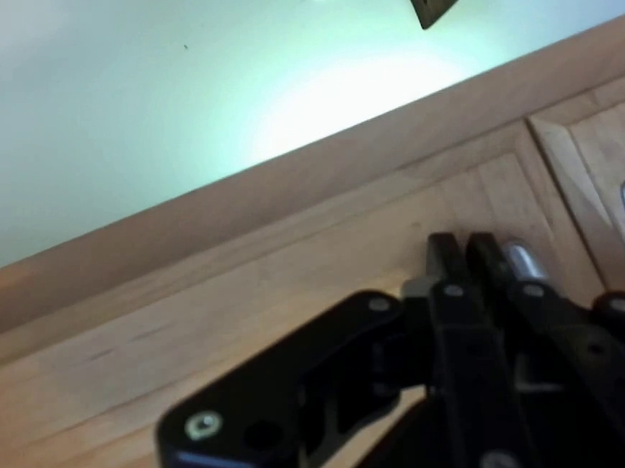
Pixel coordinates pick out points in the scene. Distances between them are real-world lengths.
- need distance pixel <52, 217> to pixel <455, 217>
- My estimate is 18.0in.
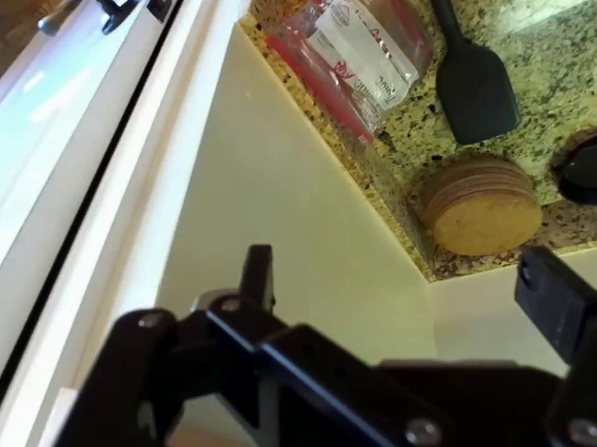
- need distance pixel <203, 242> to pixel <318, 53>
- My estimate is 11.5in.
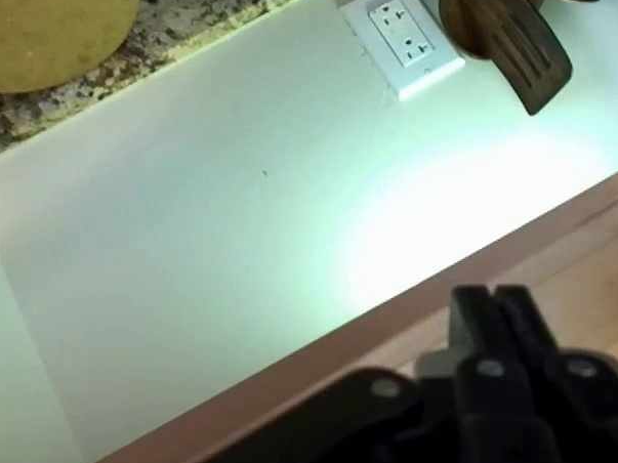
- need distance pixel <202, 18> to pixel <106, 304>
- My estimate is 11.1in.
